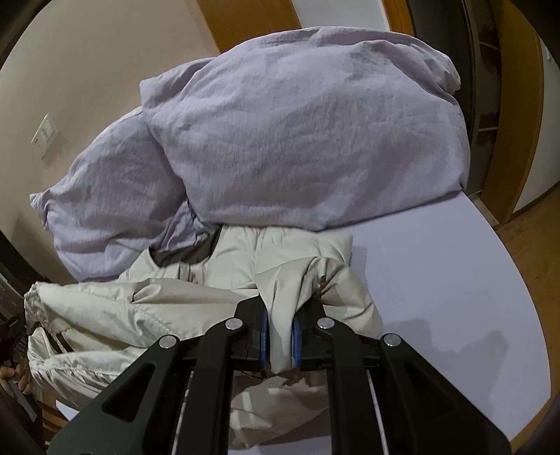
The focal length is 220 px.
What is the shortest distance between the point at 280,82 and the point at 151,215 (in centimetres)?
35.1

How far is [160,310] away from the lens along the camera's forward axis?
5.28 inches

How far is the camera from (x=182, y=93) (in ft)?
0.87

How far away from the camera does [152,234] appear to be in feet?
1.33

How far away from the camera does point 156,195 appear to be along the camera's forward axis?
0.38 meters

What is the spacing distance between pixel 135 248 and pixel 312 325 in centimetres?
46.0

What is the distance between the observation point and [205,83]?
254 mm

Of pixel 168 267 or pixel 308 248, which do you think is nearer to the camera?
pixel 308 248

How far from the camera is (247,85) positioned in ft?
0.80

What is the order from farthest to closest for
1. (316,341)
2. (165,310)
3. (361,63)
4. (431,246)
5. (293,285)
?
(431,246)
(361,63)
(165,310)
(293,285)
(316,341)

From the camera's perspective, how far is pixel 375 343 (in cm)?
7.4

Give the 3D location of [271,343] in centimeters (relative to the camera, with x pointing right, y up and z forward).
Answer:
(-0.4, -5.2, 8.7)

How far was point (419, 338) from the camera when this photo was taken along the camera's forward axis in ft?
0.65

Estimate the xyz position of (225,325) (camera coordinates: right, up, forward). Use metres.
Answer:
(-0.023, -0.040, 0.081)

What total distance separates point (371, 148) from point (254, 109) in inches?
6.70

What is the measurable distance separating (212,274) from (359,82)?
1.148 ft

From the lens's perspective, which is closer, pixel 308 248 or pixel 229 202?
pixel 308 248
